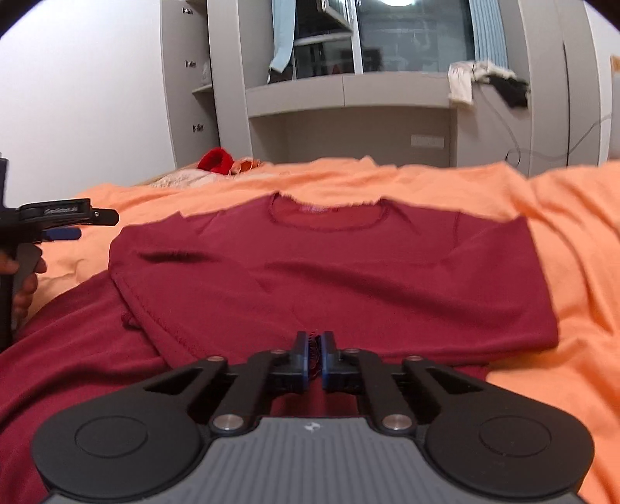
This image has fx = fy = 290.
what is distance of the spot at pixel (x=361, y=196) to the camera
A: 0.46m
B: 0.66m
A
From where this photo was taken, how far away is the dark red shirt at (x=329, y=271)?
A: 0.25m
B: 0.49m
A
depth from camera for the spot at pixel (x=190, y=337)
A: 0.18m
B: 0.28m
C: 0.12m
A
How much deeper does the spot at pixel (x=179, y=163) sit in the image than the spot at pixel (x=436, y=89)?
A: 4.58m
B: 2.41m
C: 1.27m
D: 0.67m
D
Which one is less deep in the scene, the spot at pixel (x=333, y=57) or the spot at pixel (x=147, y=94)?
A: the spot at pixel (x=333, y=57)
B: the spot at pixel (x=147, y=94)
B
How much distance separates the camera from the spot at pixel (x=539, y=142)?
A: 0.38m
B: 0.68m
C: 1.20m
C
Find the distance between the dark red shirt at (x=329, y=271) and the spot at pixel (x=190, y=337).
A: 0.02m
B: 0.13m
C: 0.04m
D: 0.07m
B
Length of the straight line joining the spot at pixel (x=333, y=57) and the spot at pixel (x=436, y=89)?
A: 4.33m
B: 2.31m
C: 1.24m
C
